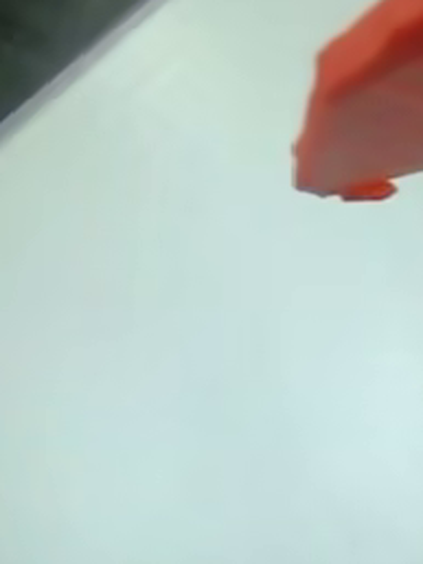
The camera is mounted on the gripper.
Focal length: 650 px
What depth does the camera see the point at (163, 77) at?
20.4 inches.
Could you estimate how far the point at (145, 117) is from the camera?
Depth: 19.9 inches.
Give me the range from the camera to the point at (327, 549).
9.4 inches, roughly.
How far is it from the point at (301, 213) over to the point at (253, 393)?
Roughly 3.9 inches.
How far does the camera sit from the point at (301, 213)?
About 13.7 inches.
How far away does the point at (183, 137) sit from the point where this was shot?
Estimated at 18.2 inches.
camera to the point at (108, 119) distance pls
Estimated at 21.3 inches.
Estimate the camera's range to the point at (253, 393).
12.1 inches from the camera.
